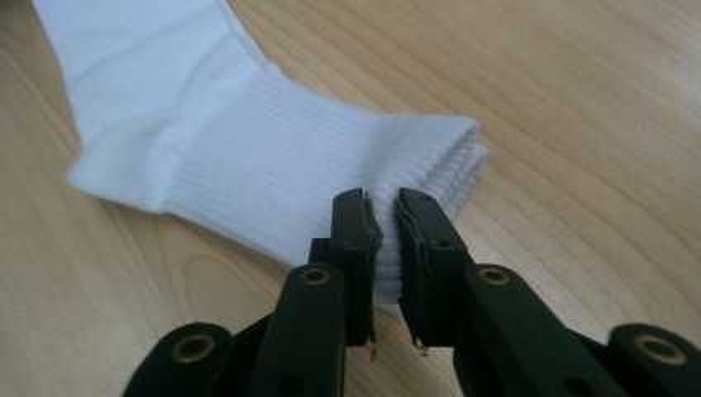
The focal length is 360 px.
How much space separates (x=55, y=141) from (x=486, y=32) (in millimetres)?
215

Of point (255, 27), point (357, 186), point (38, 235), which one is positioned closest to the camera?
point (357, 186)

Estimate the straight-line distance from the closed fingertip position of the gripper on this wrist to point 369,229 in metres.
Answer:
0.02

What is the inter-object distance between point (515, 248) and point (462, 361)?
7.2cm

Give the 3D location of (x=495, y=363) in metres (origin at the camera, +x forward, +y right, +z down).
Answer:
(0.055, 0.022, 0.026)

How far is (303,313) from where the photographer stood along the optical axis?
0.06m

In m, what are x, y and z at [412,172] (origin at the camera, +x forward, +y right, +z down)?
(0.112, 0.019, -0.008)

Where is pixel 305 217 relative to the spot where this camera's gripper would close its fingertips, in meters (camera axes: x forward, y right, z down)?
(0.015, -0.025, 0.000)

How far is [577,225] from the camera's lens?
13.3 centimetres

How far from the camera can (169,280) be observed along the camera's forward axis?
0.14 metres

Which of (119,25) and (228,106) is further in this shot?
(119,25)

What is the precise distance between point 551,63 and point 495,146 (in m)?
0.05

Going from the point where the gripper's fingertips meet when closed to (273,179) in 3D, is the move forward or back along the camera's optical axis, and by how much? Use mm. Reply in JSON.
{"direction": "forward", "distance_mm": 27}

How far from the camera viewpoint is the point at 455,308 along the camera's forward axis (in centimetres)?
7.5

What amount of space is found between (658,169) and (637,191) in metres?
0.01

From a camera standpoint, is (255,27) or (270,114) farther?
(255,27)

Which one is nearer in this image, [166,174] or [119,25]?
[166,174]

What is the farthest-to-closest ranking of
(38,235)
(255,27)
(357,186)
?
(255,27)
(38,235)
(357,186)

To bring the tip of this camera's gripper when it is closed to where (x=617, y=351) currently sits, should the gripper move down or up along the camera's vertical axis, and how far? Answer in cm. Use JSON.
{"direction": "down", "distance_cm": 1.7}

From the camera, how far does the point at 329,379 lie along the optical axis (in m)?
0.05

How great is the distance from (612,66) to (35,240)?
0.26m

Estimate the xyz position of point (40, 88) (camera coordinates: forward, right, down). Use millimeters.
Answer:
(187, -162, -57)

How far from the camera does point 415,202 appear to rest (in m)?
0.09

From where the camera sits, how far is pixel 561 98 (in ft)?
0.50

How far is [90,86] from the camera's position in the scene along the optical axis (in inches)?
7.03

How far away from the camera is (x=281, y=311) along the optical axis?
0.06 meters

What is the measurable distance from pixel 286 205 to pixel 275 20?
0.11 metres
